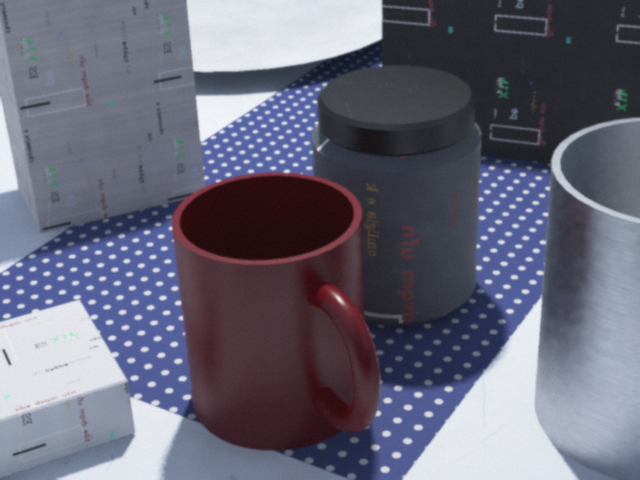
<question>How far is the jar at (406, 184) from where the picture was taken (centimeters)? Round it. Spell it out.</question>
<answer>forty-eight centimetres</answer>
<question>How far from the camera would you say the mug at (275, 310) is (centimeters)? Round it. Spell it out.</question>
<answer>forty-two centimetres</answer>
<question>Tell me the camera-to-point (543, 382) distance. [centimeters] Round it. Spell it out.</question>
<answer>forty-five centimetres</answer>
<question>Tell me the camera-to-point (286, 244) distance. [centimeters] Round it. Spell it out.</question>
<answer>forty-nine centimetres</answer>
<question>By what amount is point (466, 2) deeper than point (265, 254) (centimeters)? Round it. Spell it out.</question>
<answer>fourteen centimetres</answer>
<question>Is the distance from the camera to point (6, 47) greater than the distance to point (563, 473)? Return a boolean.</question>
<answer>true</answer>
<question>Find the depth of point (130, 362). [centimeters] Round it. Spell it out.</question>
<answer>fifty-one centimetres</answer>
